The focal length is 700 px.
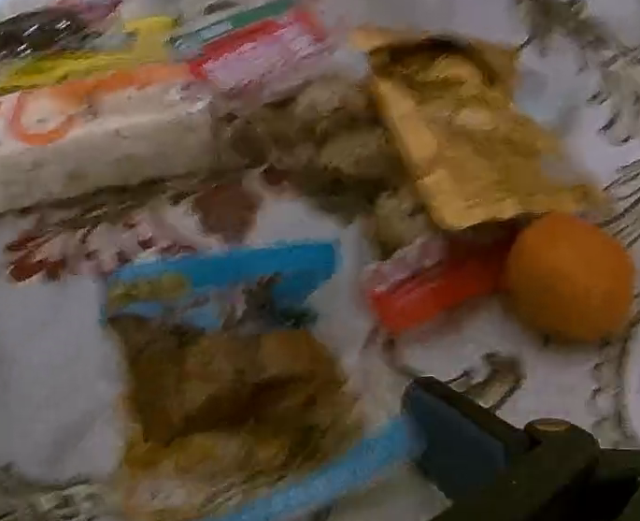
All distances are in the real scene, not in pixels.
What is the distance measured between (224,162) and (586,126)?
0.431 ft

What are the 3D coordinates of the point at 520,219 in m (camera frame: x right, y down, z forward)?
(0.055, -0.010, 0.185)

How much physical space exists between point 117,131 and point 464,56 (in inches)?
4.80

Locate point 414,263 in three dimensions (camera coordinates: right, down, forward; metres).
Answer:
(0.026, 0.001, 0.194)

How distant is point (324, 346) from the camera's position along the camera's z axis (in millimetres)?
182

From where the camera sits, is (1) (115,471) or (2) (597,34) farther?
(2) (597,34)

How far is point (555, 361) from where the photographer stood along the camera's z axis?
17.6cm

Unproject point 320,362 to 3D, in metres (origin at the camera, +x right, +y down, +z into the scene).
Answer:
(0.000, 0.026, 0.176)

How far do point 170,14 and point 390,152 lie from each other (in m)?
0.143

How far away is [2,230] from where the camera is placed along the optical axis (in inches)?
8.35

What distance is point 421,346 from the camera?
0.597ft

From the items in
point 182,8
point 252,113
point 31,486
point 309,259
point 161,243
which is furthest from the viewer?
point 182,8

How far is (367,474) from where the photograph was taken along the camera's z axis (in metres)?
0.153

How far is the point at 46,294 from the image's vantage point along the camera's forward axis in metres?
0.195

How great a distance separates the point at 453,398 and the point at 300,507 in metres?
0.053

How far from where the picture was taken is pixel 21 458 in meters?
0.162

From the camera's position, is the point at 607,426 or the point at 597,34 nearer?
the point at 607,426

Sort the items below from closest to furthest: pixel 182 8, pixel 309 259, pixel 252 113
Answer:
pixel 309 259, pixel 252 113, pixel 182 8

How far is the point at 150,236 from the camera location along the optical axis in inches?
8.26

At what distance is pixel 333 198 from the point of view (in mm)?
215

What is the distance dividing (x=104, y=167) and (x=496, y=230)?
0.405 feet

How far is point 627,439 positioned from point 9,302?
0.176 metres

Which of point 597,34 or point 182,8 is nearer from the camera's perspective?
point 597,34
